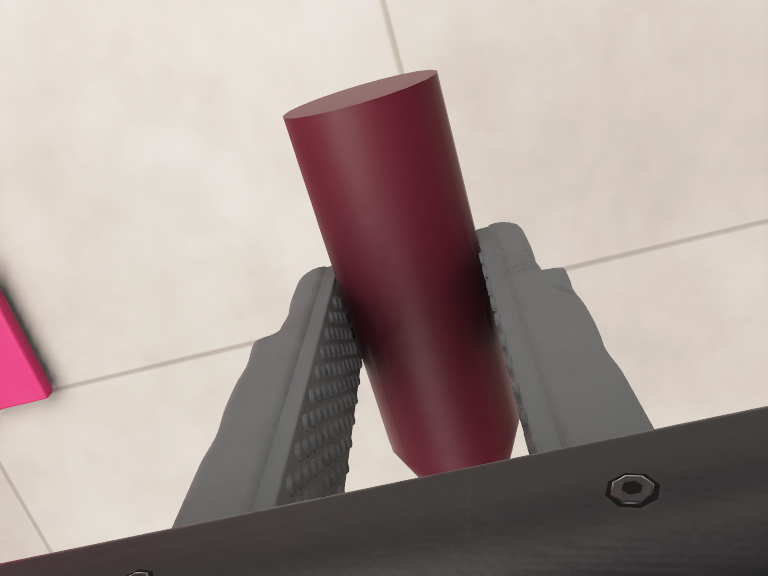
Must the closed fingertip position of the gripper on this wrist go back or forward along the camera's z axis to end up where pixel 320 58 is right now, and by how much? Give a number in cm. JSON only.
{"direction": "forward", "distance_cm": 15.2}

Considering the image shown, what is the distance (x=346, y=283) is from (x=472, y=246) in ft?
0.100

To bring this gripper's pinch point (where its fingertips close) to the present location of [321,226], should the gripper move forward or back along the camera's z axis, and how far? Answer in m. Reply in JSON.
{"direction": "back", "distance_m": 0.022}

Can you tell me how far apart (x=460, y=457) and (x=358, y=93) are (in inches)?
3.54

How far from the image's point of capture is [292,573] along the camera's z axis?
0.068 m

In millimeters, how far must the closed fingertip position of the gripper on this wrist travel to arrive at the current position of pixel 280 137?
193

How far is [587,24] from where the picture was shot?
1.074 feet

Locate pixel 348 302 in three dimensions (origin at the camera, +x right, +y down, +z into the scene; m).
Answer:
(-0.008, 0.003, 0.169)

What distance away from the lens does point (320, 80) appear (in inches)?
13.44

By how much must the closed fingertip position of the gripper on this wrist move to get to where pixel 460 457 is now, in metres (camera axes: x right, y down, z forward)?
(0.010, 0.042, -0.011)

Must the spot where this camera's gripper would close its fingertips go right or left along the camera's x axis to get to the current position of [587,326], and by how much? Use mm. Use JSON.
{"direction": "right", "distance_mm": 25}

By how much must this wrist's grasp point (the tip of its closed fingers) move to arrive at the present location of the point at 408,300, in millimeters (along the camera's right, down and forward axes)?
(-3, 3, -27)

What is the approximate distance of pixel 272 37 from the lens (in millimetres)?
335

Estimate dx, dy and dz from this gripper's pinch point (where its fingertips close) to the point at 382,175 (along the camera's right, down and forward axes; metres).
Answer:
(-0.009, -0.023, -0.038)

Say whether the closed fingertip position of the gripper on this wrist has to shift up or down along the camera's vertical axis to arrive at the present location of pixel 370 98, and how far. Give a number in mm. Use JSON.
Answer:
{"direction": "up", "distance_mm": 39}

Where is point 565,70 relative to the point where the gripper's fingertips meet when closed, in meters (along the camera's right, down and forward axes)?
(0.077, -0.103, 0.150)

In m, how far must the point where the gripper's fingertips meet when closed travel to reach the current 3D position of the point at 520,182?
0.189

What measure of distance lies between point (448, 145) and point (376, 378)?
0.193 feet

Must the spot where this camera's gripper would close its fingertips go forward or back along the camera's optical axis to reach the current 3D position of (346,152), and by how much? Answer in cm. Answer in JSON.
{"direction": "back", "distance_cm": 3.9}

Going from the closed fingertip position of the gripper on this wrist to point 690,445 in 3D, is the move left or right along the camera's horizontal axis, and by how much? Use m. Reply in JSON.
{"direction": "right", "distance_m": 0.021}
